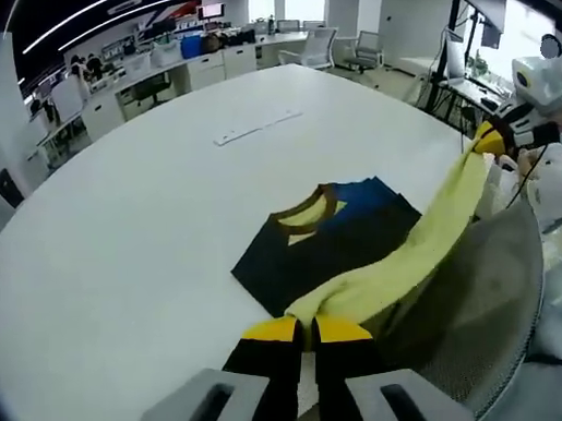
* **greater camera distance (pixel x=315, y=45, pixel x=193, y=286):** pixel x=315, y=45
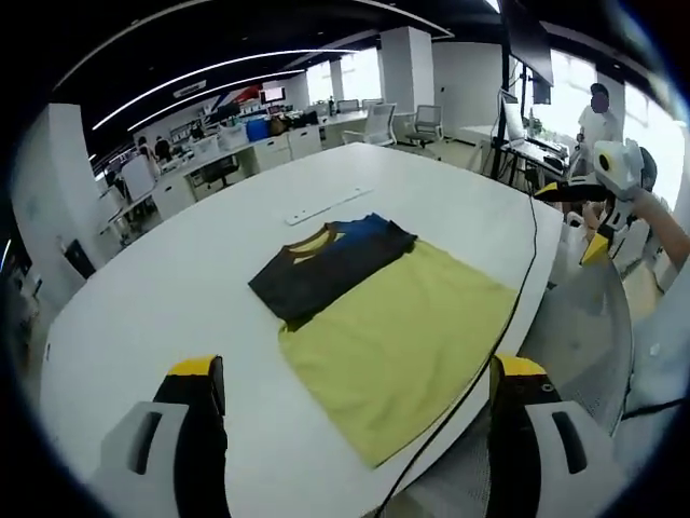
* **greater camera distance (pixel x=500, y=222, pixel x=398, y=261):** pixel x=500, y=222
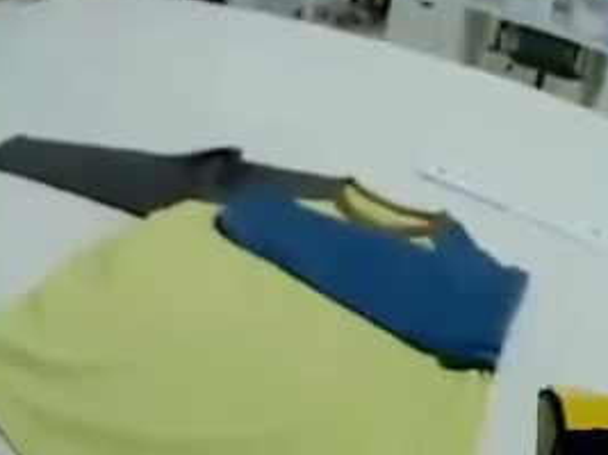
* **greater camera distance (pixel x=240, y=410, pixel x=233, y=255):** pixel x=233, y=255
